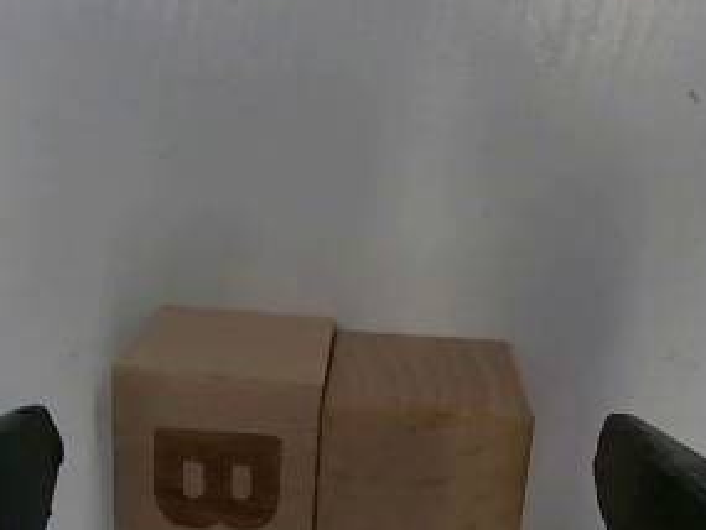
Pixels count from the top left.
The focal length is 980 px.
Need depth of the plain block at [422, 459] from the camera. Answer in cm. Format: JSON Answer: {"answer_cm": 13.6}
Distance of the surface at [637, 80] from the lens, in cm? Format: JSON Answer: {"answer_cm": 14.9}
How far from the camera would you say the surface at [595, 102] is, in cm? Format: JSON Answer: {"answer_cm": 15.0}
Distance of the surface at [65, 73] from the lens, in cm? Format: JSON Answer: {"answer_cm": 15.3}
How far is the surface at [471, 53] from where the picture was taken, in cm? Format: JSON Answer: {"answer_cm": 14.9}
